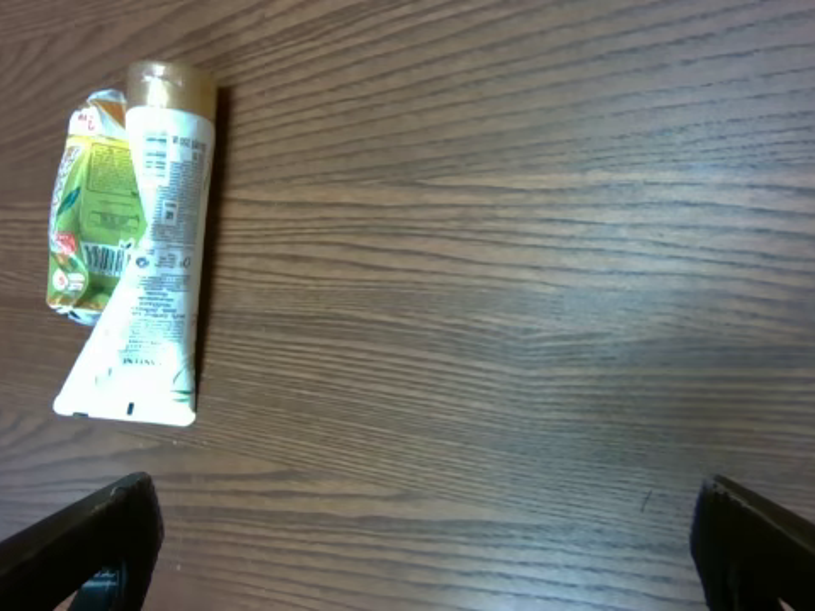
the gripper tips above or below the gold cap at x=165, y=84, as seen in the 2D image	below
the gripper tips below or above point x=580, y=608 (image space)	above
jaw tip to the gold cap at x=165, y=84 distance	0.29 m
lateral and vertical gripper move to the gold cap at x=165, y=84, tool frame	0.14 m to the left, 0.06 m up
